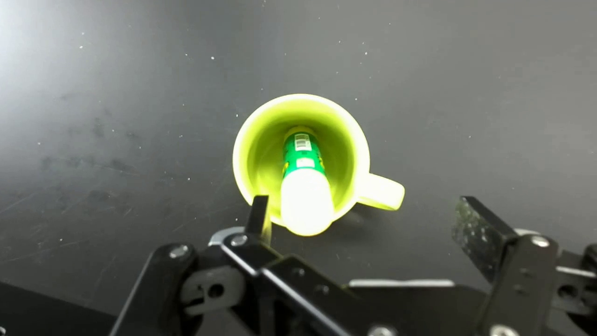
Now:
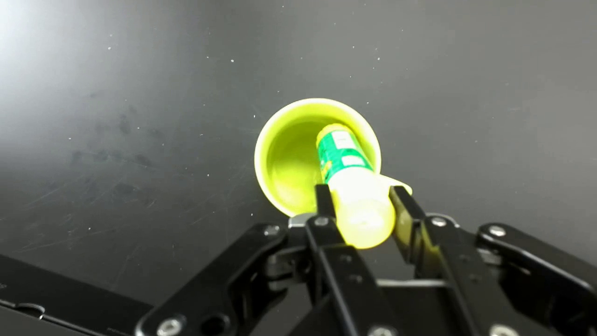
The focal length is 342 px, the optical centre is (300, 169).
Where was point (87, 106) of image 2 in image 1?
[57, 109]
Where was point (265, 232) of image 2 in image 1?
on the gripper
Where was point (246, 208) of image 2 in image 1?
[230, 213]
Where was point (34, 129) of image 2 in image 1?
[0, 135]
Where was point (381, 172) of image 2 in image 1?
[371, 171]
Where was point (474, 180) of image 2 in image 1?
[468, 177]
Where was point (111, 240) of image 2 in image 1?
[85, 251]
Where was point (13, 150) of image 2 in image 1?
out of view
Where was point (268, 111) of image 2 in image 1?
[251, 109]
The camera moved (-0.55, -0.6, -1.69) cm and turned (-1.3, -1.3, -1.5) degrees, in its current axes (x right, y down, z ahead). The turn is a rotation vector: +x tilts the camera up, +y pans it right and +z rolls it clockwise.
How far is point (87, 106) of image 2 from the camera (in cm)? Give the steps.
In image 1: (57, 109)
Lens distortion: small
Corrected for the turn = (57, 109) rotated by (1.3, 1.3, 1.5) degrees = (69, 96)
Shift in x = 69 - 87 = -18 px
Pixels from centre = 69 - 300 = -231 px
Depth = (focal length * move right - pixels from centre * move ahead) / shift = (342 * (-0.55) - (-231) * (-1.69)) / (-18) = (-188.1 - 390.39) / (-18) = -578.49 / (-18) = 32.1 cm
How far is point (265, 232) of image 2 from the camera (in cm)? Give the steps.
In image 1: it moves with the camera, so can't triangulate
Estimated depth ≈ 11.8 cm
